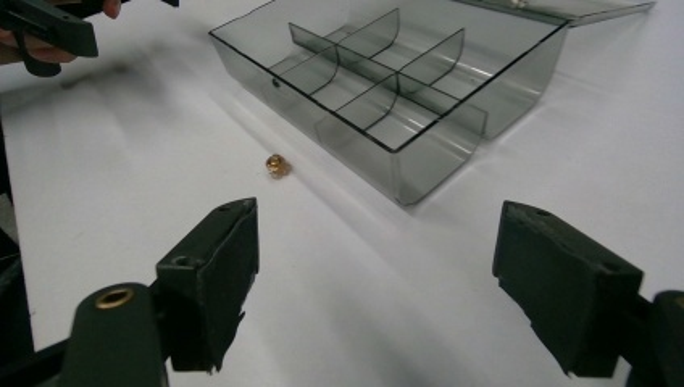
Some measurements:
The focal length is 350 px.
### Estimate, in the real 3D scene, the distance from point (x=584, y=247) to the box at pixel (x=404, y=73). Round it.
Approx. 16 cm

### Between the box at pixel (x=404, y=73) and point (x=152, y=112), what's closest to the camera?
The box at pixel (x=404, y=73)

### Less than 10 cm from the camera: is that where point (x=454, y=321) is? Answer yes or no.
No

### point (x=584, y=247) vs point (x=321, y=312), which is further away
Point (x=321, y=312)

